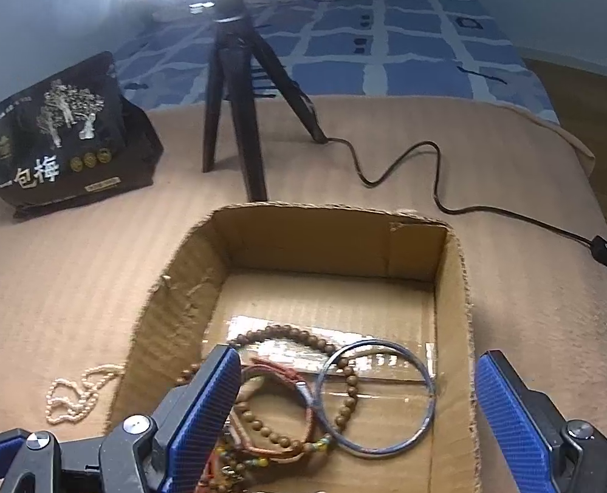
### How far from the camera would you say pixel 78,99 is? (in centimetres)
Maybe 32.0 cm.

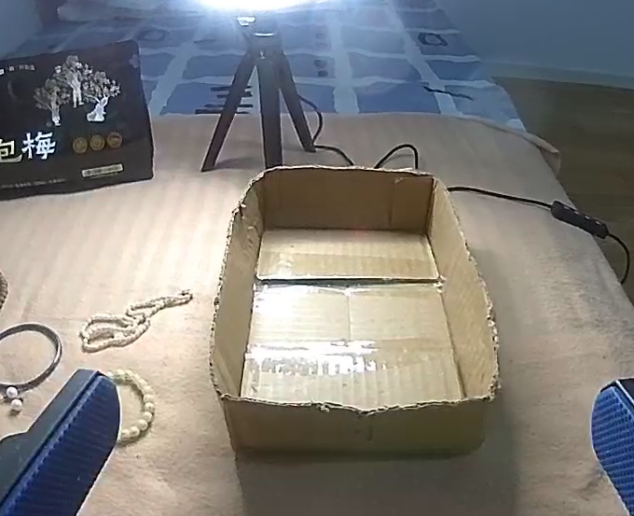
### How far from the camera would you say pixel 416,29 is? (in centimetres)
Maybe 117.7 cm.

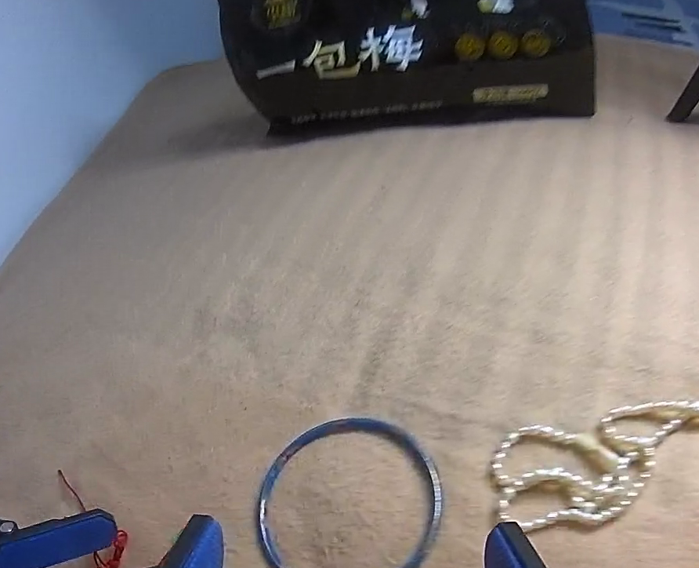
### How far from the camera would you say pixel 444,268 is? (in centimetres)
Maybe 22.3 cm.

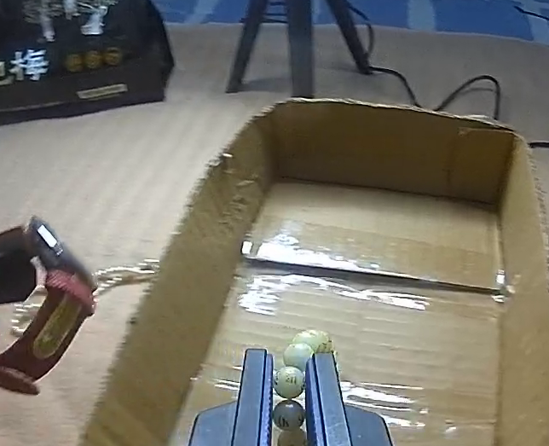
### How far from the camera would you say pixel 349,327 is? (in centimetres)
Maybe 27.8 cm.

